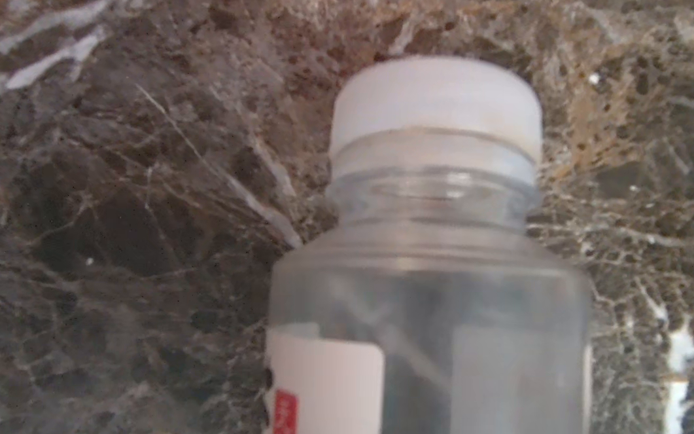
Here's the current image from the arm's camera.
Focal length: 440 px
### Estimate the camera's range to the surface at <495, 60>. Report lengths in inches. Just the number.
4.7

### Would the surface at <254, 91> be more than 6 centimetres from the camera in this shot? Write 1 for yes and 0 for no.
1

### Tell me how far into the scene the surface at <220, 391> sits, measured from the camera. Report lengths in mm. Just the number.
111

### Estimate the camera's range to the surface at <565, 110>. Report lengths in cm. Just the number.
11.5

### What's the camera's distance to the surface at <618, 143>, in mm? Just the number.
112

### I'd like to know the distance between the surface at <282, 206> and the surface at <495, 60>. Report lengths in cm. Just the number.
6.7

